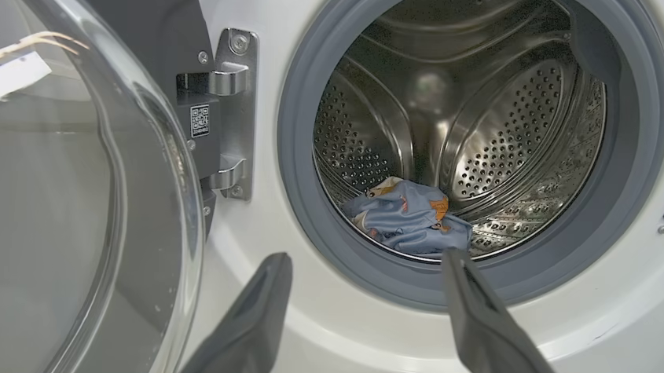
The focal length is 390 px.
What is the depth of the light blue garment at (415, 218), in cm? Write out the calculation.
True span ≈ 16.4 cm
Opposite edges: (349, 200), (471, 235)
Apparent span = √((471 - 349)² + (235 - 200)²) = 127 px
Depth = focal length × true span / apparent span = 390 × 16.4 / 127 = 50.4 cm
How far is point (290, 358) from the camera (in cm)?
40.9
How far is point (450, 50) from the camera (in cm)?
57.9
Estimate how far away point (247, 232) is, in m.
0.361
